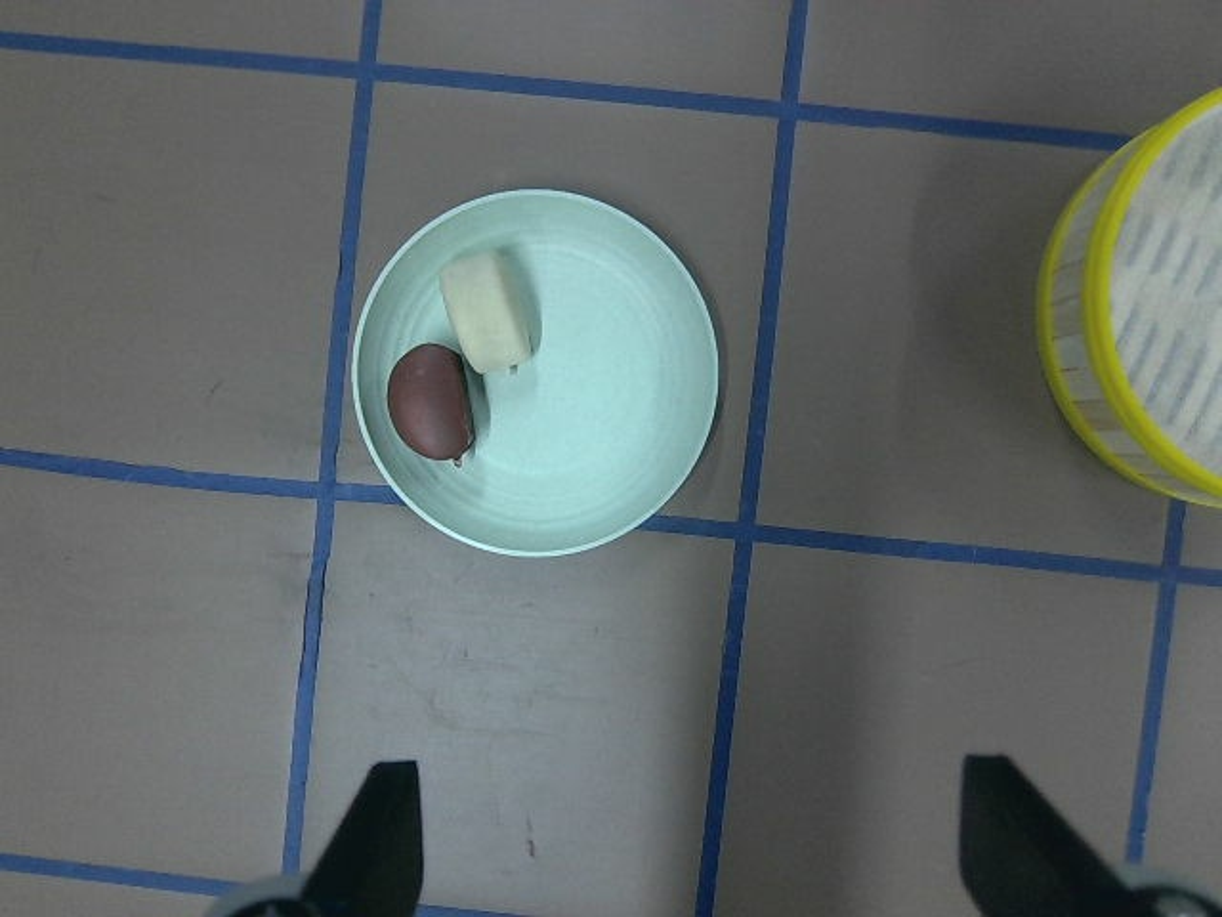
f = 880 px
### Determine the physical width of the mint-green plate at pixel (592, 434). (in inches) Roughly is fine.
Somewhere near 8 in.

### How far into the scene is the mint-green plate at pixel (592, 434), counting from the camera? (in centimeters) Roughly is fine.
The mint-green plate at pixel (592, 434) sits about 50 cm away.

